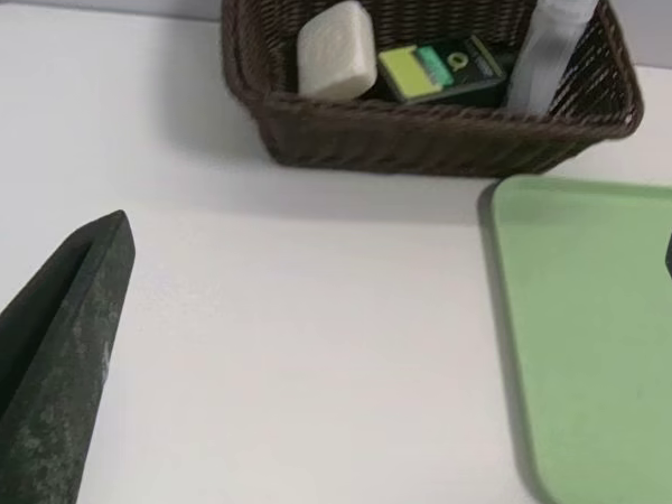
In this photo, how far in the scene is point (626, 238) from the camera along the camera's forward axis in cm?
55.9

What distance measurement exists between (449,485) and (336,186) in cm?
23.6

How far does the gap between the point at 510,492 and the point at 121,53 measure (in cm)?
45.7

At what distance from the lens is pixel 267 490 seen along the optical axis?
1.370ft

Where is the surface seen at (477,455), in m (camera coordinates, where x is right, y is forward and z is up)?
(0.088, 0.445, -0.126)

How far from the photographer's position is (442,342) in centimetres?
48.7

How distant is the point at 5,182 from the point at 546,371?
0.401 metres

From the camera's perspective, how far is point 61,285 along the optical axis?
10.1cm

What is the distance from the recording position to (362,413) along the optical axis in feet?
1.481

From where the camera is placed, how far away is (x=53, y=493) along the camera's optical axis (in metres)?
0.086

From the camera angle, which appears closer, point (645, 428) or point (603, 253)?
point (645, 428)

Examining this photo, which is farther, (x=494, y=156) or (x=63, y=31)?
(x=63, y=31)

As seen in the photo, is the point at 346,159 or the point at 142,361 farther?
the point at 346,159

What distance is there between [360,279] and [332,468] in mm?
137

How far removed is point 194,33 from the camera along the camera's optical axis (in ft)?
2.077

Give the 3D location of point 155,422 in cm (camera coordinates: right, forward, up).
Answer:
(-10.8, 43.2, -10.2)

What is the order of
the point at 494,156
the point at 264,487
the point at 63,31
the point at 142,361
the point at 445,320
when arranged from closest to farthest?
the point at 264,487, the point at 142,361, the point at 445,320, the point at 494,156, the point at 63,31

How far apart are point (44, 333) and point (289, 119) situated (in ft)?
1.254

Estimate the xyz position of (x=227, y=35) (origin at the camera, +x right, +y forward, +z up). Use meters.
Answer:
(-0.072, 0.485, 0.145)

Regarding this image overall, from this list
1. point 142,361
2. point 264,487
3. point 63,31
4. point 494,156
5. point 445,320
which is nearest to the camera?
point 264,487

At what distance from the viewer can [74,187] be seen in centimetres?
52.4

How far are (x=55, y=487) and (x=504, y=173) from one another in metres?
0.516

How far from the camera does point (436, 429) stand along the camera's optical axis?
45.1 centimetres
